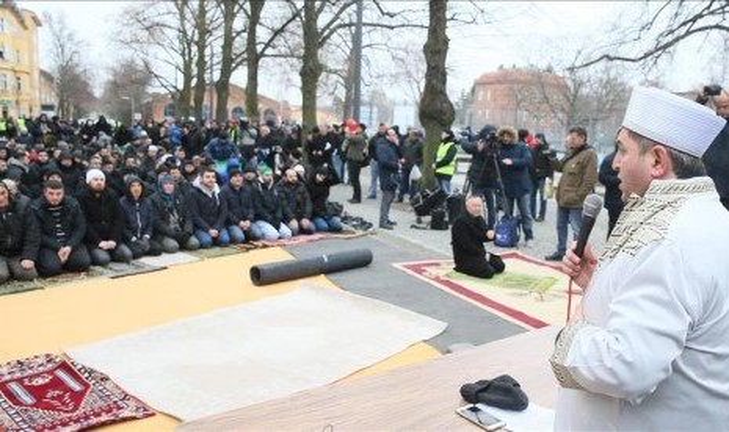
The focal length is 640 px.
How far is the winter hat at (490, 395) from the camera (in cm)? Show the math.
Endpoints: (459, 388), (528, 401)
Physical size ≈ 36.9 cm
Apparent size = √((528 - 459)² + (401 - 388)²) = 70 px
Depth = focal length × physical size / apparent size = 640 × 36.9 / 70 = 337.4 cm
